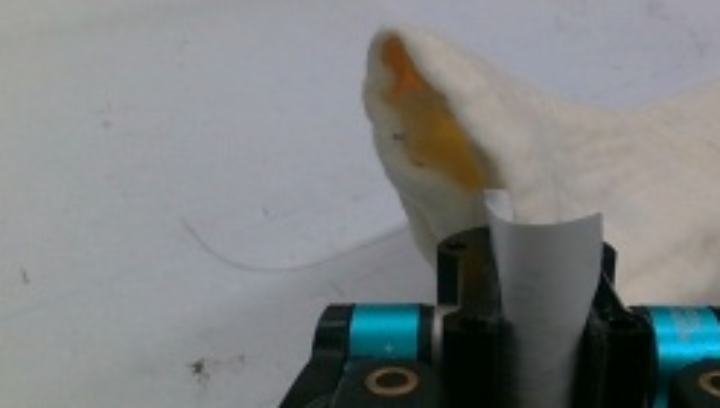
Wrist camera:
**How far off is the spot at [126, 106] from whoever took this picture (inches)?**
9.6in from the camera.

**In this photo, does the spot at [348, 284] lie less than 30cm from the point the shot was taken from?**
yes

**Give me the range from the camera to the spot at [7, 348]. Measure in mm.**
Depth: 165mm.

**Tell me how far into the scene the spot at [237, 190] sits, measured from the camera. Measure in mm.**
212mm from the camera.

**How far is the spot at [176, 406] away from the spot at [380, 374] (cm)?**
I'd say 9.8cm.

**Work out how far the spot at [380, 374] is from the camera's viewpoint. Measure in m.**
0.070m from the camera.

